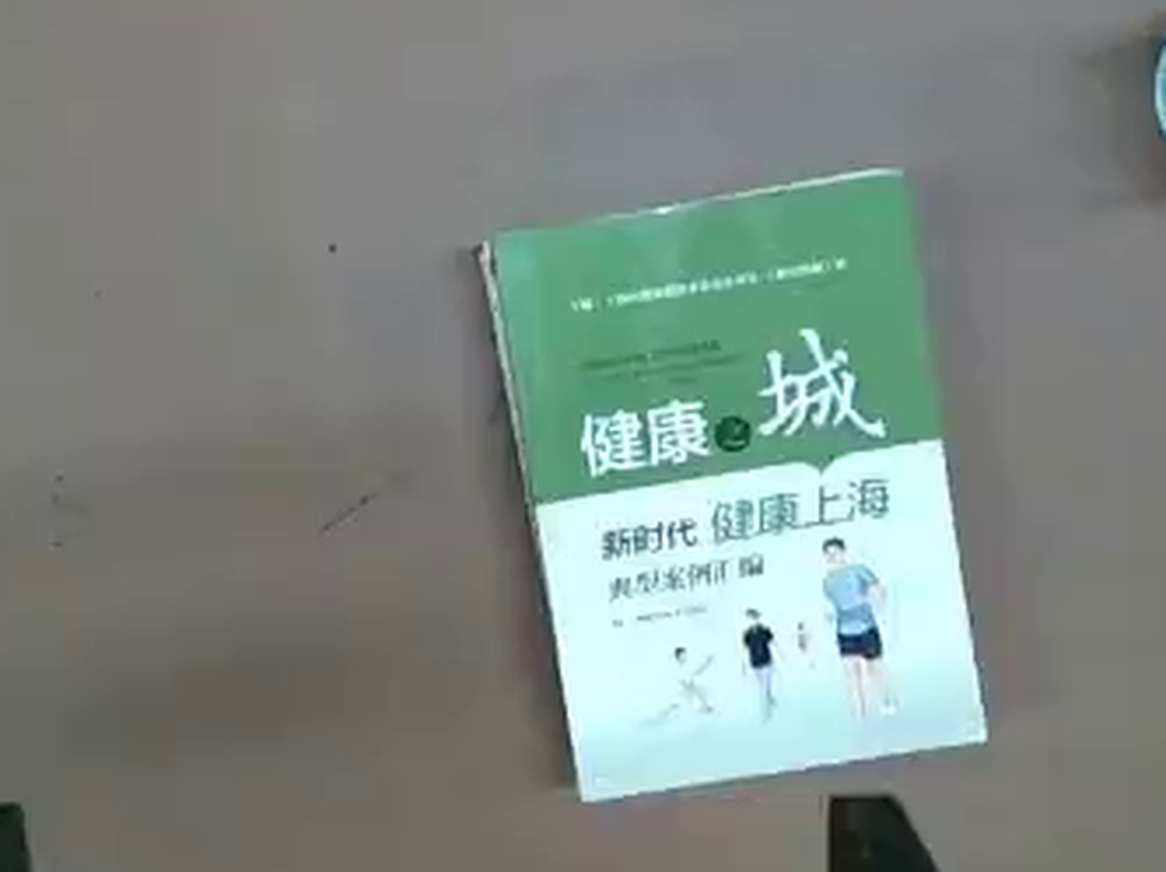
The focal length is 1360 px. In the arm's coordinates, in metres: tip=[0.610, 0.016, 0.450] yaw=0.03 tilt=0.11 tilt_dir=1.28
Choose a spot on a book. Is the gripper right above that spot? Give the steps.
Book: at (716, 362)
Where the gripper would land: (466, 444)
Gap right in the picture ≈ 0.103 m
Gap up in the picture ≈ 0.037 m
Picture right, in the arm's axes = (cos(yaw), sin(yaw)) = (cos(0.03), sin(0.03)) = (1.000, 0.030)
Picture up, in the arm's axes = (-sin(yaw), cos(yaw)) = (-0.030, 1.000)
Move = gap right × picture right + gap up × picture up = 0.103 × (1.000, 0.030) + 0.037 × (-0.030, 1.000) = (0.102, 0.040) m
Target = tip + move = (0.610, 0.016) + (0.102, 0.040) = (0.712, 0.056) m
Length of the move = √(0.102² + 0.040²) = 0.110 m
Lined up (within 0.02 m)? 0.110 ≥ 0.02, so no
